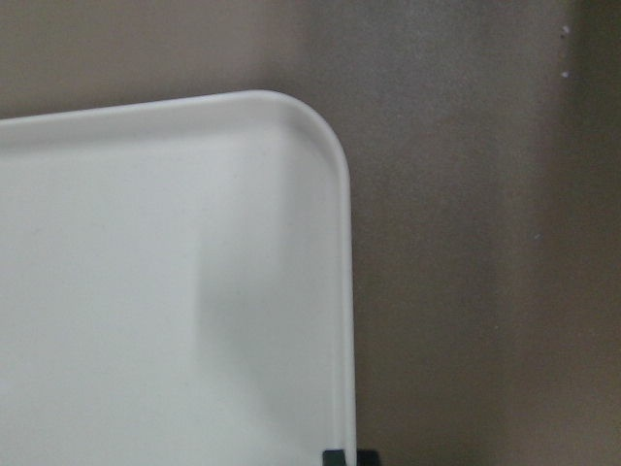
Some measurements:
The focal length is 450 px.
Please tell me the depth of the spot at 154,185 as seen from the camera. 183 mm
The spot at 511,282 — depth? 161 mm
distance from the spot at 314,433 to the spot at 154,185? 116 mm
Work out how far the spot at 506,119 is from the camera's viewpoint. 162 mm
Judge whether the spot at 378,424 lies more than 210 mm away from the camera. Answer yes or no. no
